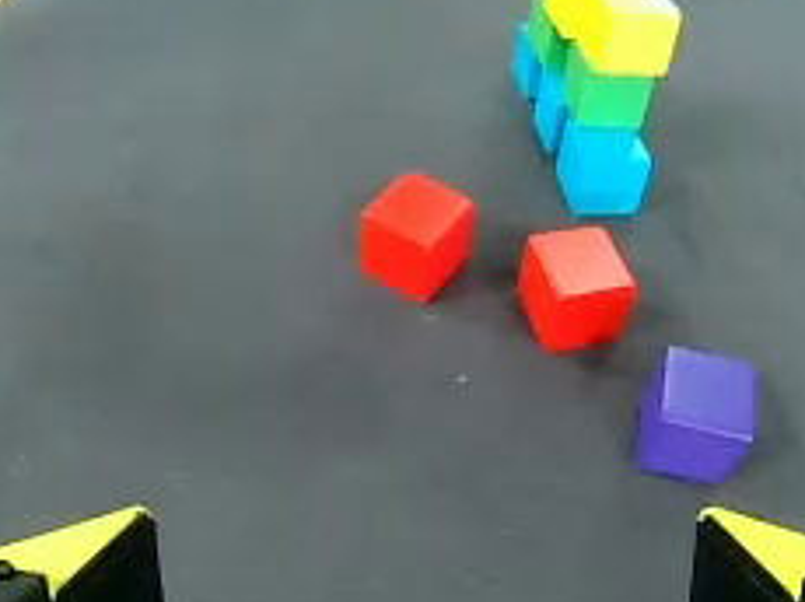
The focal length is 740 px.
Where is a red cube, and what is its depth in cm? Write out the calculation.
Location: (418, 225)
Edges: (387, 281), (443, 188)
Span in pixels = √((443 - 387)² + (281 - 188)²) = 109 px
Actual span ≈ 3.9 cm
Depth = focal length × actual span / span in pixels = 740 × 3.9 / 109 = 26.5 cm
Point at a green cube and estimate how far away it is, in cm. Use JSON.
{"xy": [607, 103], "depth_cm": 29.1}
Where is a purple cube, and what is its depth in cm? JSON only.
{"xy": [698, 407], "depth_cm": 20.8}
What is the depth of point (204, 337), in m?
0.25
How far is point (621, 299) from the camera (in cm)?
24.6
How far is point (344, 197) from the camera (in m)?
0.30
